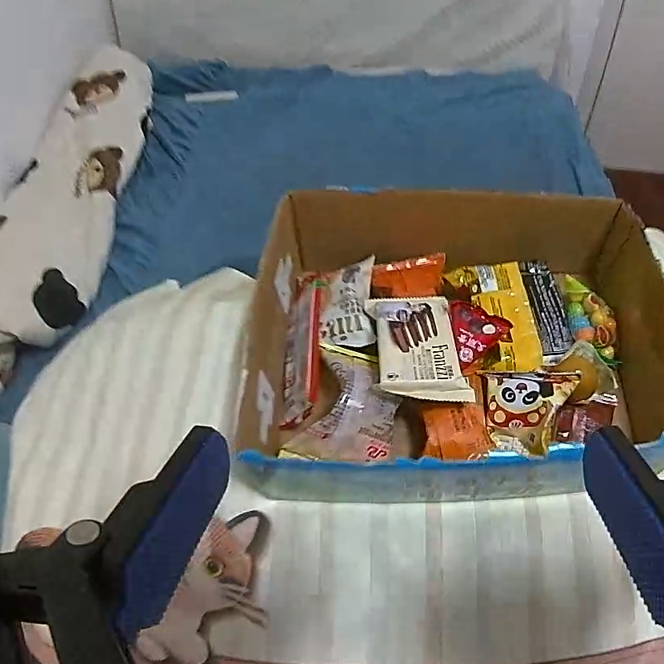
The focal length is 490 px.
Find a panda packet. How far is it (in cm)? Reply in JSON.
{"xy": [520, 402], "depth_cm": 38.0}
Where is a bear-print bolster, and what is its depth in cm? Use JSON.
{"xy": [40, 230], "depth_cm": 85.3}
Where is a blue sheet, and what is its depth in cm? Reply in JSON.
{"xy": [384, 134], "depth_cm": 129.3}
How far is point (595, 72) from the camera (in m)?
1.706
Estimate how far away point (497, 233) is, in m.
0.481
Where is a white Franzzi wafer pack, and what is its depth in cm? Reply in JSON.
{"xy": [420, 350], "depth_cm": 39.2}
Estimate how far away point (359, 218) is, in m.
0.463
